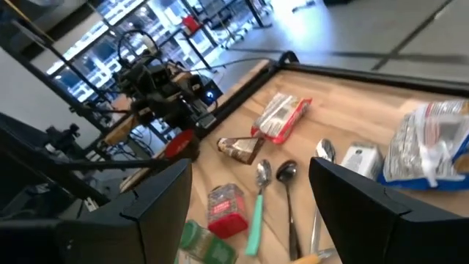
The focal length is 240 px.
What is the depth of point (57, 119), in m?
3.125
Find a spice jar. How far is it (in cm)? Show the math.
Pixel: (227, 211)
Edges: (221, 186), (230, 236)
Size in the image = √((230 - 221)² + (236 - 186)²) = 51 px
Actual size ≈ 9.3 cm
Distance from the camera = focal length × actual size / size in the image = 240 × 9.3 / 51 = 43.8 cm
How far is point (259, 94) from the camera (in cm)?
78.8
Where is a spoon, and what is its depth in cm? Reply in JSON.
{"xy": [287, 169], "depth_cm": 45.5}
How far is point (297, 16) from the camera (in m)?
4.149
